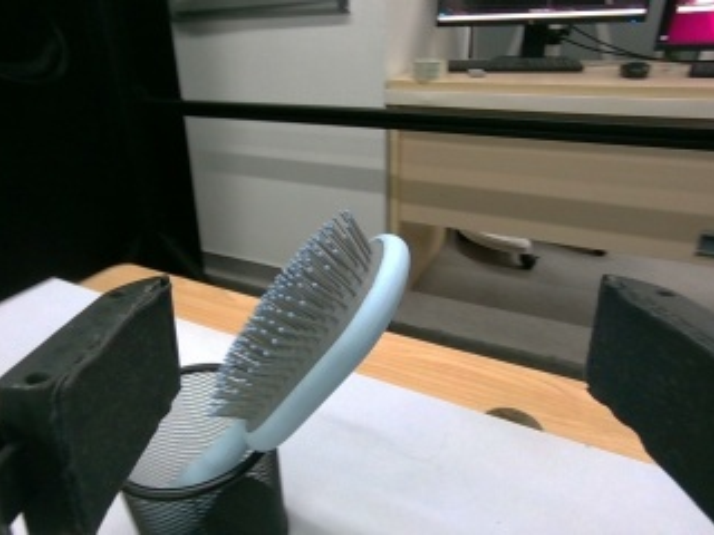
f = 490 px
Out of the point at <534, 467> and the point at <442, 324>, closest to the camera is the point at <534, 467>.
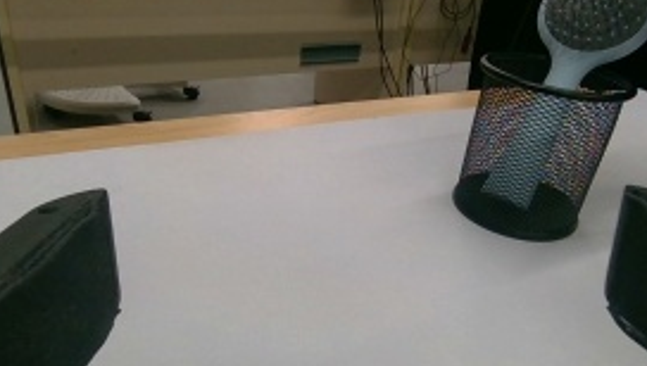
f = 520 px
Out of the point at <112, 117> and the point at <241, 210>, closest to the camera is the point at <241, 210>.
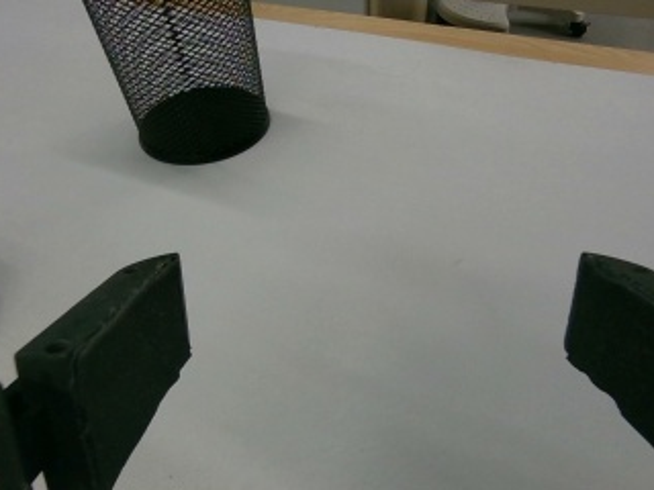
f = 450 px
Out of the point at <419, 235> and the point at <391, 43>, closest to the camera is the point at <419, 235>.
